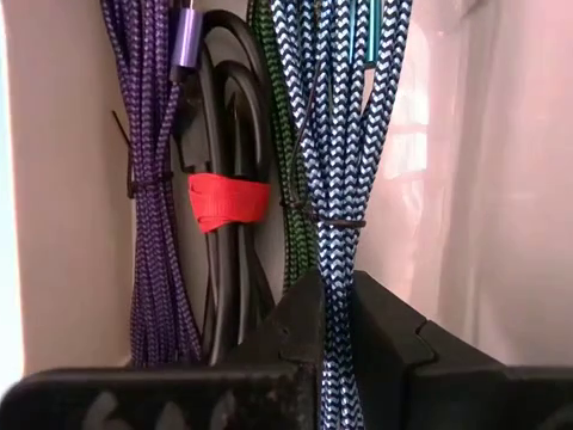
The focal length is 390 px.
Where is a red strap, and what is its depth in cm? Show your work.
Location: (228, 200)
Edges: (191, 203), (267, 203)
Apparent size = 267 − 191 = 76 px
Actual size ≈ 2.6 cm
Depth = focal length × actual size ÷ apparent size = 390 × 2.6 ÷ 76 = 13.3 cm
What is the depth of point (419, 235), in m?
0.149
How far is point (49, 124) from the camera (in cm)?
11.6
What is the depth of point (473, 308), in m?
0.141
